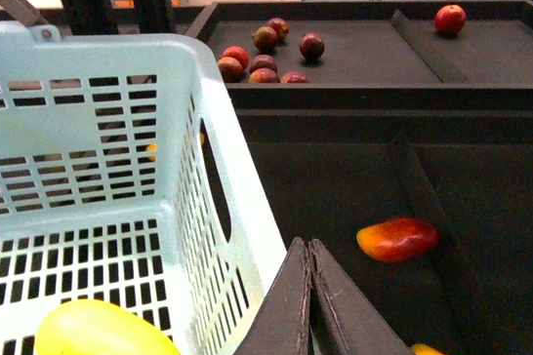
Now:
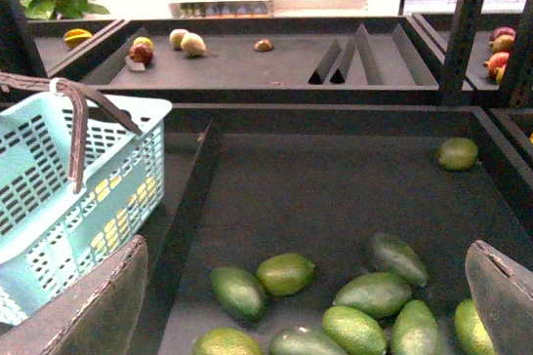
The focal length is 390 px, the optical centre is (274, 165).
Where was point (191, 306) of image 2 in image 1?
hidden
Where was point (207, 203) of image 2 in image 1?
hidden
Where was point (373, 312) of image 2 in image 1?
hidden
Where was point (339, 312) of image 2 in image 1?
hidden
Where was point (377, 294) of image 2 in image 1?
hidden
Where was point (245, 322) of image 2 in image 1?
hidden
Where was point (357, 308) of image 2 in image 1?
hidden
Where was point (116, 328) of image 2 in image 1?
on the gripper
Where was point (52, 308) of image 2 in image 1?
on the gripper
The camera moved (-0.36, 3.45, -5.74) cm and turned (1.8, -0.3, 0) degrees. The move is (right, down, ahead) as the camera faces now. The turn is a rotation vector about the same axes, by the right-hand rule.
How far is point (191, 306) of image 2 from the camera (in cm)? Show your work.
Same point in image 1: hidden, so can't triangulate
Estimated depth: about 54.7 cm
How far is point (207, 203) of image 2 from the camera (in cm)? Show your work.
Same point in image 1: hidden, so can't triangulate
Estimated depth: about 74.0 cm
